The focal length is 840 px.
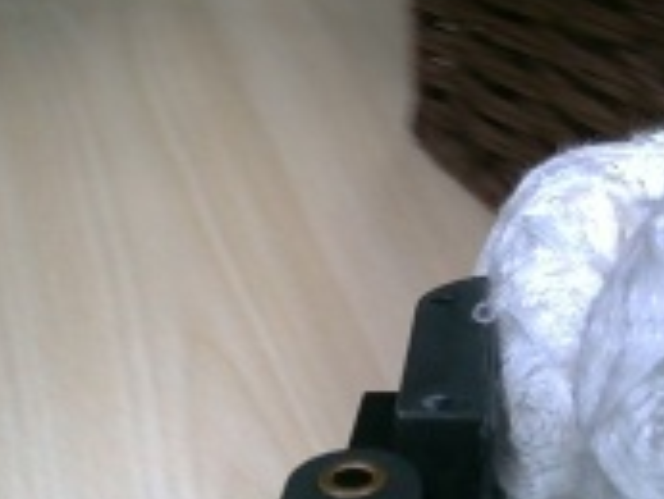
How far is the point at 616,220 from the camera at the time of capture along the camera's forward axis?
85 millimetres

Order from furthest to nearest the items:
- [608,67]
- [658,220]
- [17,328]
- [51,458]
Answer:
[17,328] > [51,458] > [608,67] > [658,220]

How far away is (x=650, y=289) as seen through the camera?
0.075 meters

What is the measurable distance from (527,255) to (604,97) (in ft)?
0.291

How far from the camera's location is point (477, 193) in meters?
0.226

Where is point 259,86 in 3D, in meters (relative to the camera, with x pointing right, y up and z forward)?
(-0.021, 0.050, 0.269)

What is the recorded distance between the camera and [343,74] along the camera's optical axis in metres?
0.269

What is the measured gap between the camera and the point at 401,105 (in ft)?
0.841

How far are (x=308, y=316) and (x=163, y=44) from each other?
124 millimetres

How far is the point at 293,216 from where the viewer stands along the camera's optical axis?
232 mm

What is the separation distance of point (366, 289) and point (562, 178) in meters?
0.123

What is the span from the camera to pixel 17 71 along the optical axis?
0.286 meters

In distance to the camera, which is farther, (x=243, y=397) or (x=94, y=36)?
(x=94, y=36)

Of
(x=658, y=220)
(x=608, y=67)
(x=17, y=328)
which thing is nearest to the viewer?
(x=658, y=220)

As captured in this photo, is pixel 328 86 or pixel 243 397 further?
pixel 328 86

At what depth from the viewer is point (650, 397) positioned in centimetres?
7.1

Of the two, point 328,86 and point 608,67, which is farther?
point 328,86

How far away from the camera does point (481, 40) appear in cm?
19.0

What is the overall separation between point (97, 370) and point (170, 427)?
25 millimetres

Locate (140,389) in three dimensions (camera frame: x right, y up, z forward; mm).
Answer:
(-43, -33, 202)

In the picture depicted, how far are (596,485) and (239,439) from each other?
0.129 m

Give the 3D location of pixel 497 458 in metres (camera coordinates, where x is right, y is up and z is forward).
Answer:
(0.016, -0.021, 0.080)

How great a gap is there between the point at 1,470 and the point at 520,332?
0.146 m
